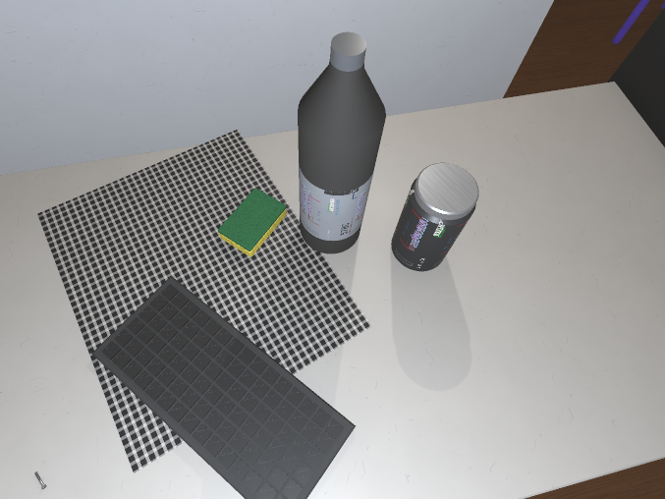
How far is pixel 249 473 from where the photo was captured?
0.479 m

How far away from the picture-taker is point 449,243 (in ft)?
1.787

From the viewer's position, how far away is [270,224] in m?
0.610

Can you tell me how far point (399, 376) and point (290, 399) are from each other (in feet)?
0.451

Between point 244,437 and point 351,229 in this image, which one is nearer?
point 244,437

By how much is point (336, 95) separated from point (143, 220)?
1.243 feet

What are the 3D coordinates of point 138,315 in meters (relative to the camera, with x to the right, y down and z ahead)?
(-0.243, 0.083, 0.549)

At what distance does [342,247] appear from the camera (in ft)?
1.998

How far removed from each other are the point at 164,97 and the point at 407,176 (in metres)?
0.564

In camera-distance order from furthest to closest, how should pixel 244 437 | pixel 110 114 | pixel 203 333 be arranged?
pixel 110 114 > pixel 203 333 > pixel 244 437

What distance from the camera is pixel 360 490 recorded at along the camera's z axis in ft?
1.622

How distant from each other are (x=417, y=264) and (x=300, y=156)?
226 millimetres

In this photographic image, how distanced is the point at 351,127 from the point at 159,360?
1.169ft

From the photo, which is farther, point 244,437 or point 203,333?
point 203,333

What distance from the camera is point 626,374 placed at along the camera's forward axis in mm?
569

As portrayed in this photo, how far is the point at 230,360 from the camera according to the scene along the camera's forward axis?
532mm

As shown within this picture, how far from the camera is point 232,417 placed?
0.503 metres

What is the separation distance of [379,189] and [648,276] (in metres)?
0.399

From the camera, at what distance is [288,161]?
2.267 feet

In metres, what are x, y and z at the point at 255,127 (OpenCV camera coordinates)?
(-0.187, -0.299, 1.060)

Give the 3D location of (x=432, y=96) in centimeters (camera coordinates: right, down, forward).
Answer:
(25.5, -39.1, 111.7)

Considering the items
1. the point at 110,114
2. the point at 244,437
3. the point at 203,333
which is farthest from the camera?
the point at 110,114

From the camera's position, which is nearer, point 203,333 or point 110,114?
point 203,333
